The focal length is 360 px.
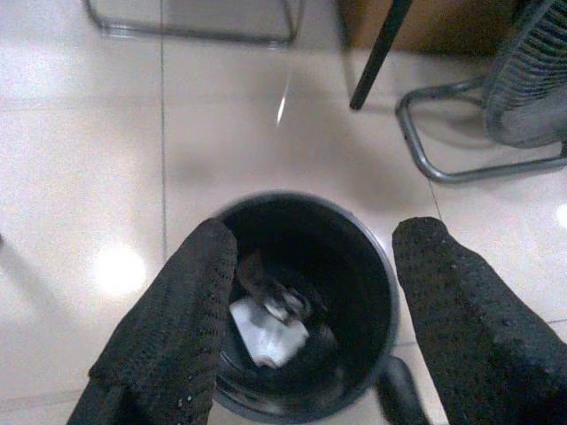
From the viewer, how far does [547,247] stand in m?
0.777

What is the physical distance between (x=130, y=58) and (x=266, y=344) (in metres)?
0.671

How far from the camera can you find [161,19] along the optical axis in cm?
84.5

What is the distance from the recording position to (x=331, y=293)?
56.8 cm

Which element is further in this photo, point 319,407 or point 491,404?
point 319,407

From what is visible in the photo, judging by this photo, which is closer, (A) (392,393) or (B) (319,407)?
(B) (319,407)

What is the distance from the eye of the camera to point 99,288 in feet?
2.012

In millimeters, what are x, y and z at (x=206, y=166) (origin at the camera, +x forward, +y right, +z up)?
(724, -158, 95)

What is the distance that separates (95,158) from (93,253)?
19.2cm

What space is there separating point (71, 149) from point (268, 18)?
0.558m

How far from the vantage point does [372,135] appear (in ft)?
2.638

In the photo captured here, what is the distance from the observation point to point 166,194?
0.691 metres

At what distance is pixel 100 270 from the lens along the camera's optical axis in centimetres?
62.4

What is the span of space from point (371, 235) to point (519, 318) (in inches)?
14.92

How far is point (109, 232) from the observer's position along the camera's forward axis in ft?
2.133

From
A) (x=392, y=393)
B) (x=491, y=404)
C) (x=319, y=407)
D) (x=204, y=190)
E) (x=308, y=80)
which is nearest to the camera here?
(x=491, y=404)

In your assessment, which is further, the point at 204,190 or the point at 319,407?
the point at 204,190

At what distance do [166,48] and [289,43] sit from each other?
0.937ft

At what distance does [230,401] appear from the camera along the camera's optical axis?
0.352m

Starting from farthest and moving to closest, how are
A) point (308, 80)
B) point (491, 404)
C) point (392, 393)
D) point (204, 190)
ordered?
point (308, 80), point (204, 190), point (392, 393), point (491, 404)

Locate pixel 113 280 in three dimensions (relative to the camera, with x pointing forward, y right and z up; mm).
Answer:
(621, -297, -114)

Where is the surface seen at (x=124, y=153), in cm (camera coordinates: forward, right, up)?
(71.0, -31.8, 12.1)

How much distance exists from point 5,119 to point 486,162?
40.40 inches
